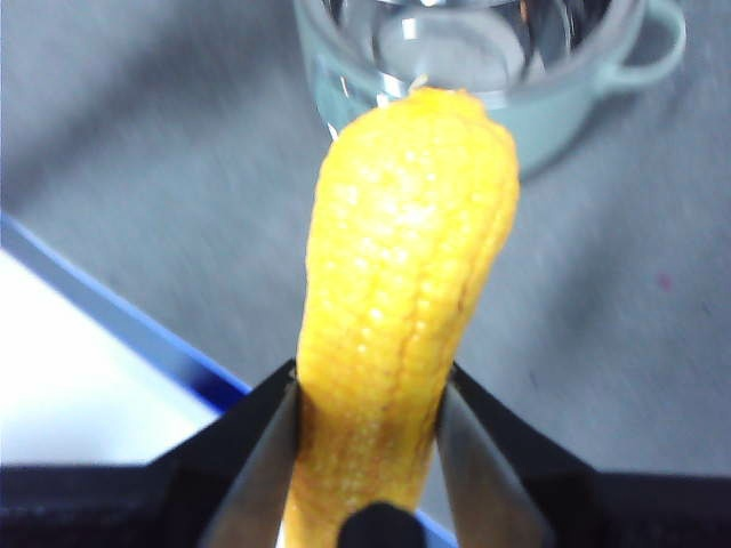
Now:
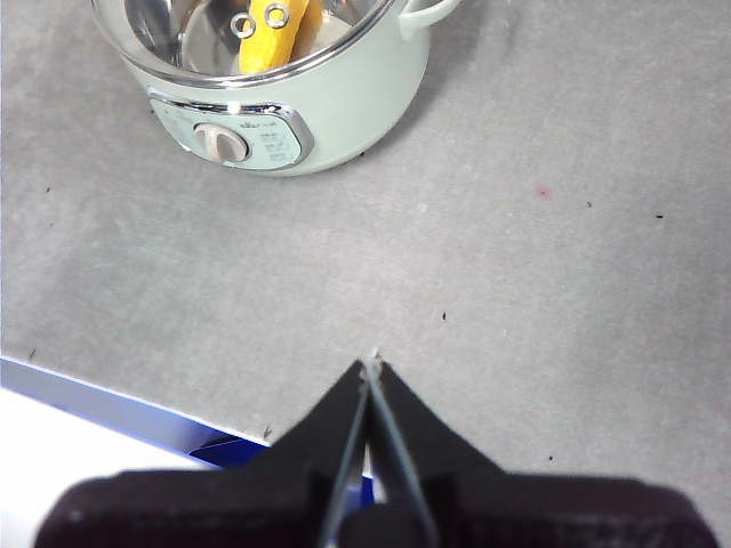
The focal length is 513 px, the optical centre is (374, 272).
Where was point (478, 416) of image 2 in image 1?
hidden
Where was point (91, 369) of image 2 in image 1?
[169, 319]
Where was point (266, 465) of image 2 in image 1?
on the gripper
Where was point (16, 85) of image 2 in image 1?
out of view
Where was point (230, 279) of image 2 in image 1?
hidden
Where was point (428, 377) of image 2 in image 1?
hidden
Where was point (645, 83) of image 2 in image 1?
out of view
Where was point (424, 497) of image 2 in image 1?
on the gripper
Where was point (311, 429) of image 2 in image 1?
on the gripper
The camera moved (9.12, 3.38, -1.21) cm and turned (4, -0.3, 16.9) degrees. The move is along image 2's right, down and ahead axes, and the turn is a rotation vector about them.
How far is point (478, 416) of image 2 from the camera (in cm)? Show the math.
In image 1: hidden, so can't triangulate
Estimated depth ~ 37.7 cm
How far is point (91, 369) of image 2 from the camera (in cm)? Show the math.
In image 1: (169, 319)
Lens distortion: small
Without the rotation = (169, 319) rotated by (-4, 0.3, -16.9) degrees = (197, 413)
Parallax in x = 197 - 91 = 106 px
Pixels from centre = 197 - 374 = -177 px
Depth = (focal length * move right - pixels from centre * move ahead) / parallax = (513 * 9.12 - (-177) * (-1.21)) / 106 = (4678.56 - 214.17) / 106 = 4464.39 / 106 = 42.1 cm
